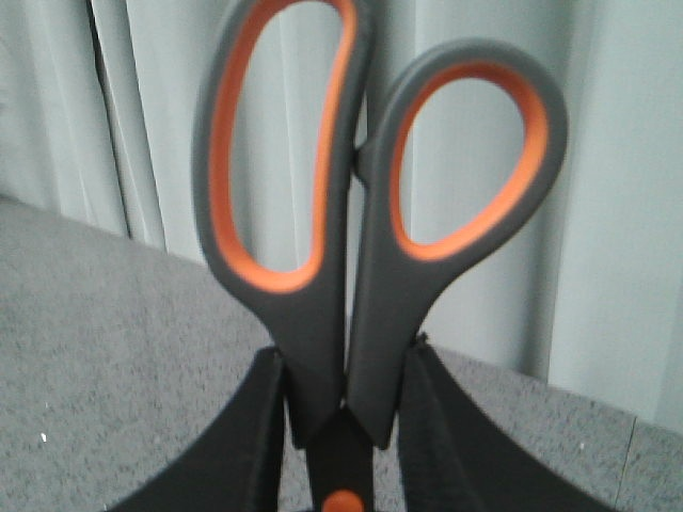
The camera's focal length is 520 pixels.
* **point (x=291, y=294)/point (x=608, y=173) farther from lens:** point (x=608, y=173)
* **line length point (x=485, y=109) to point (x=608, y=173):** 90 mm
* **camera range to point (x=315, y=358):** 110 mm
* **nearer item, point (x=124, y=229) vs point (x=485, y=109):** point (x=485, y=109)
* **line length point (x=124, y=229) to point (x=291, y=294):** 604 mm
